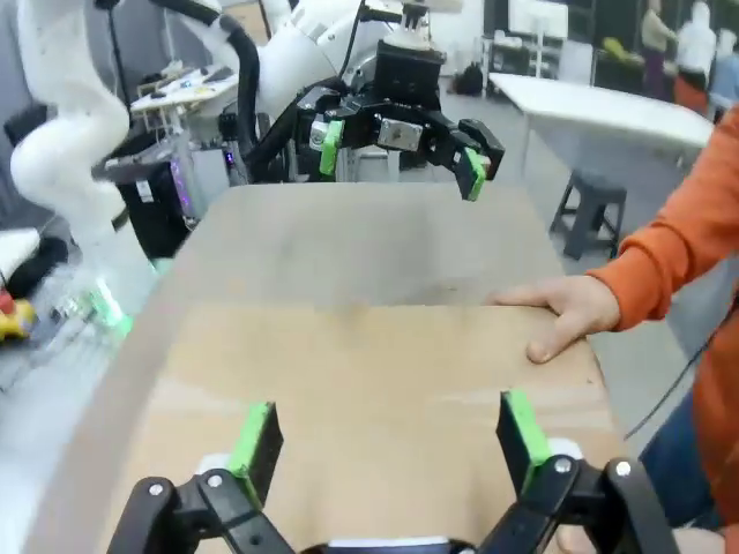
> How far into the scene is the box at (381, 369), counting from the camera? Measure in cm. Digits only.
31.0
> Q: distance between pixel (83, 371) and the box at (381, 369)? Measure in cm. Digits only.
57.5
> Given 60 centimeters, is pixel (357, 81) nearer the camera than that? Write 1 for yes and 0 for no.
1
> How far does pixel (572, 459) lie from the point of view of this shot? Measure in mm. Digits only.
95
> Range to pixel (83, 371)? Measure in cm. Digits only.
58.7
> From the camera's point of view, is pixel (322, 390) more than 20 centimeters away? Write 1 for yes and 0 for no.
1
